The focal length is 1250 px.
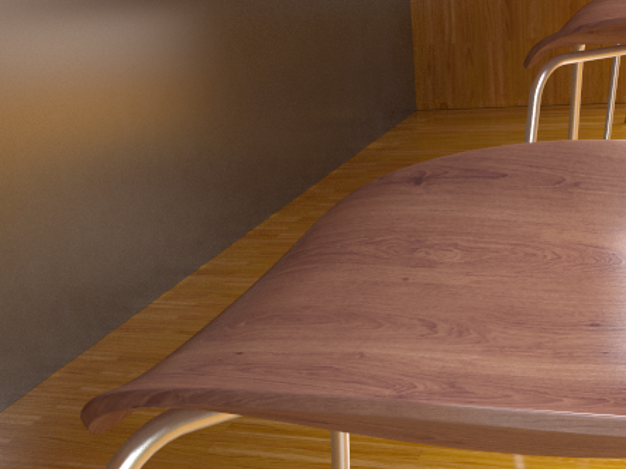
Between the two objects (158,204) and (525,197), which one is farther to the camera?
(158,204)

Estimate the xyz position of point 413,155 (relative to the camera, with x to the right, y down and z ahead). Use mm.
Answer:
(209, -164, 2688)

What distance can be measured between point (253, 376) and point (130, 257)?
1304mm

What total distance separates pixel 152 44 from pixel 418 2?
1403 mm

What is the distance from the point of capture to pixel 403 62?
3.09 meters

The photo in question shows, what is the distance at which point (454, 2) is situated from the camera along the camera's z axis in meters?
3.10

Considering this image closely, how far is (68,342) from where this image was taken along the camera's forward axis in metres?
1.62

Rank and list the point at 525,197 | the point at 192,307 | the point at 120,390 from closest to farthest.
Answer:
1. the point at 120,390
2. the point at 525,197
3. the point at 192,307

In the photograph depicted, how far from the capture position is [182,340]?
1673mm

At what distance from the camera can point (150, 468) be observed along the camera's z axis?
4.23 ft

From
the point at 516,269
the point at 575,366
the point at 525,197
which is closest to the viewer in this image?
the point at 575,366

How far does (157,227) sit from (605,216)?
1.23 meters

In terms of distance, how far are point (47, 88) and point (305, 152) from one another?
94cm

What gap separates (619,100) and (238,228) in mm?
1254

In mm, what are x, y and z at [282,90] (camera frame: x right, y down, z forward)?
(-58, -264, 2336)

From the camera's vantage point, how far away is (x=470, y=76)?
10.3 ft

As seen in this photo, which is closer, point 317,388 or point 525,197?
point 317,388

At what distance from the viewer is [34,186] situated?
154 centimetres

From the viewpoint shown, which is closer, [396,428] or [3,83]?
[396,428]

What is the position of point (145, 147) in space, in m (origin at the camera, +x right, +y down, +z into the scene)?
(-0.24, -0.13, 1.82)

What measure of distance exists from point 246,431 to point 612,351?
2.90 ft

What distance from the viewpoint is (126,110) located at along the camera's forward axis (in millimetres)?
1766

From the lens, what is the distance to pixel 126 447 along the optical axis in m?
0.50
